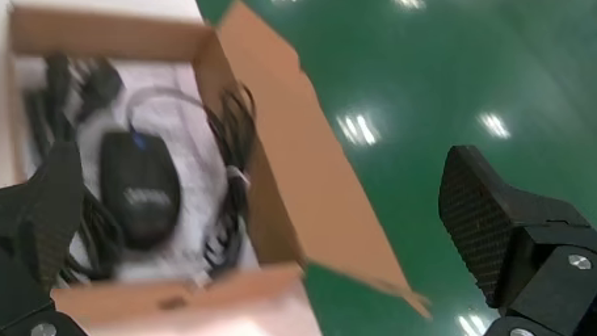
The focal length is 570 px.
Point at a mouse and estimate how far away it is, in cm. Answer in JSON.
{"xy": [139, 179], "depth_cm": 39.1}
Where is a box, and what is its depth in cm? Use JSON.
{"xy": [162, 297], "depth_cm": 34.0}
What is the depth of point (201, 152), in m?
0.460
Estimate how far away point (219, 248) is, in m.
0.410
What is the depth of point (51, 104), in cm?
41.3
